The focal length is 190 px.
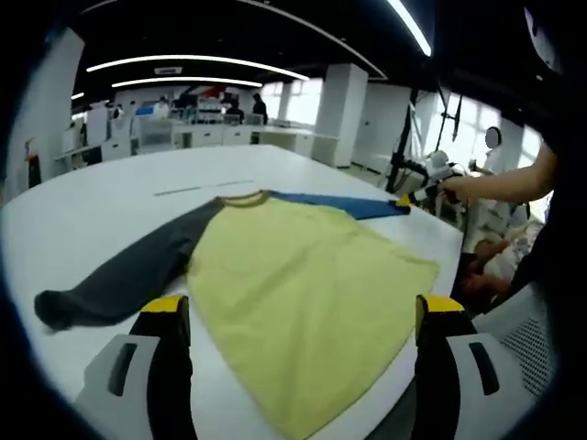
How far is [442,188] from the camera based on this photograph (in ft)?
1.29

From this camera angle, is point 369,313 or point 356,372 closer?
point 356,372

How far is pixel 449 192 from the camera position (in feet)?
1.26

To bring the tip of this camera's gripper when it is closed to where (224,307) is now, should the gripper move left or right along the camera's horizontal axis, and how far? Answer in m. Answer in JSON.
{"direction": "left", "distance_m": 0.082}

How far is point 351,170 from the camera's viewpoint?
450.8 centimetres

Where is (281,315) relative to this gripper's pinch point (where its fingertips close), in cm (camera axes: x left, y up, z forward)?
(2.0, -5.8, 6.6)

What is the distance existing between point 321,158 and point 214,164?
388.2 centimetres

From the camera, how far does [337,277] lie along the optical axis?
10.29 inches

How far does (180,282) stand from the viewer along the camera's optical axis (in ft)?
0.65

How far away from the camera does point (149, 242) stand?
240 millimetres

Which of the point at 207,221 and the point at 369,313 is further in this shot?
the point at 207,221

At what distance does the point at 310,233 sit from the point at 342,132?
4.26 m

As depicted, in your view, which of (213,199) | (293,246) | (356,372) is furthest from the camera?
(213,199)

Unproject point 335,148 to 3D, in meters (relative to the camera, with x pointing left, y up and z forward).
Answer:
(-0.736, 1.484, 4.037)

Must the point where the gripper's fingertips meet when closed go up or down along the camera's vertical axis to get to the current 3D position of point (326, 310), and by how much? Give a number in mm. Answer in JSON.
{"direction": "down", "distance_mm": 60}

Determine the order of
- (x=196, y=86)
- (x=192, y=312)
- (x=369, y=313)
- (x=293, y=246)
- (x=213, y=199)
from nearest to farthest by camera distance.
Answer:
(x=192, y=312)
(x=369, y=313)
(x=293, y=246)
(x=213, y=199)
(x=196, y=86)

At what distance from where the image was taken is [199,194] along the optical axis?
425 millimetres

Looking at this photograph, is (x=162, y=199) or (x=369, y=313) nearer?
(x=369, y=313)

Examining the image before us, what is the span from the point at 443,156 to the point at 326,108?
4.43 m

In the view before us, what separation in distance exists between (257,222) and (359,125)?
518.2cm

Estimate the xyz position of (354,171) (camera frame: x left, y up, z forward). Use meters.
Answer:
(-1.247, 1.039, 4.395)

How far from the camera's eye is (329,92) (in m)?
3.88

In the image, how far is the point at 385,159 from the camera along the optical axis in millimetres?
2068

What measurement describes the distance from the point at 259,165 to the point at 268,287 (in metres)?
0.59

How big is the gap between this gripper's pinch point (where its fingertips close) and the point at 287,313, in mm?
92

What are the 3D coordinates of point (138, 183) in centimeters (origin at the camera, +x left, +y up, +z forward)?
(48.9, 9.7, 42.8)

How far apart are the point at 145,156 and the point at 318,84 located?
17.195 feet
